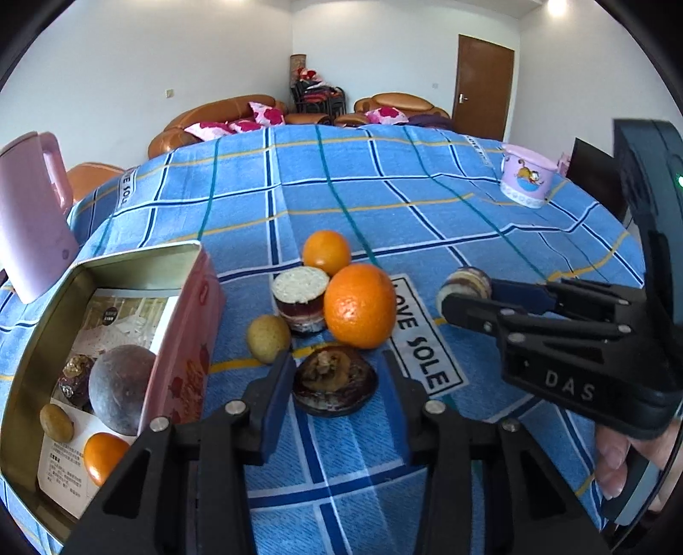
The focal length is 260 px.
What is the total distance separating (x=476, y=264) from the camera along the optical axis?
0.206 m

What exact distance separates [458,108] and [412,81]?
31.57 inches

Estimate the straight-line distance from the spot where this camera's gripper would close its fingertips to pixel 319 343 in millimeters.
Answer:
24

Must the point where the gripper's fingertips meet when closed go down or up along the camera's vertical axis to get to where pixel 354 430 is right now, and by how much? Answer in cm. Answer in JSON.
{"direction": "down", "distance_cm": 3.3}

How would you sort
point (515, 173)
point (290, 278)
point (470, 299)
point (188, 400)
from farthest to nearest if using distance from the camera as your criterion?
1. point (515, 173)
2. point (290, 278)
3. point (470, 299)
4. point (188, 400)

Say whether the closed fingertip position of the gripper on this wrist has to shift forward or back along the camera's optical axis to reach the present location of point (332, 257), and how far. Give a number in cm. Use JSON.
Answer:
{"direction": "forward", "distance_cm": 4.4}

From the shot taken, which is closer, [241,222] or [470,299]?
[470,299]

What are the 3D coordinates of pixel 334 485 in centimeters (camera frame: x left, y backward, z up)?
(0.0, -9.6, -8.8)

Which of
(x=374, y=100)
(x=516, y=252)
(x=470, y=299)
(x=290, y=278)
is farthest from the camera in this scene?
(x=374, y=100)

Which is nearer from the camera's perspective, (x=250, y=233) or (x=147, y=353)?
(x=147, y=353)

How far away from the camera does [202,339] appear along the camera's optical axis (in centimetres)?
13.5

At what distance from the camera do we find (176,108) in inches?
68.81

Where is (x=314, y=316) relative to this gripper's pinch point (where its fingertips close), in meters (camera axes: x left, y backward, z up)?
(0.011, -0.014, 0.021)

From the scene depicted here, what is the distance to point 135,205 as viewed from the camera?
10.29 inches

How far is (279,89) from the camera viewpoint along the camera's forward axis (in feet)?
9.800

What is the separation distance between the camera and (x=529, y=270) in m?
0.199

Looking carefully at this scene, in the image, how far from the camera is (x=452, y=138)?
37.9 centimetres

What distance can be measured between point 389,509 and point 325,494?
3.0 centimetres

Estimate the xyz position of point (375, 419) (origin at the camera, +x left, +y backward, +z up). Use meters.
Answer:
(-0.021, -0.119, -0.064)

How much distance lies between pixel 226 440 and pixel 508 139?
4.720 metres

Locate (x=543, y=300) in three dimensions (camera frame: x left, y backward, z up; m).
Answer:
(-0.128, -0.122, -0.005)

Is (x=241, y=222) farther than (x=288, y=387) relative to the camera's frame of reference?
Yes

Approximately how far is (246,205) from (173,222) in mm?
93

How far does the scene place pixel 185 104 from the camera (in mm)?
1813

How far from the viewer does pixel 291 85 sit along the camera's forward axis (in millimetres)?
3114

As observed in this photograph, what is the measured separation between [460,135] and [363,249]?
39.1cm

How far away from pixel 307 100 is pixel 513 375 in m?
4.061
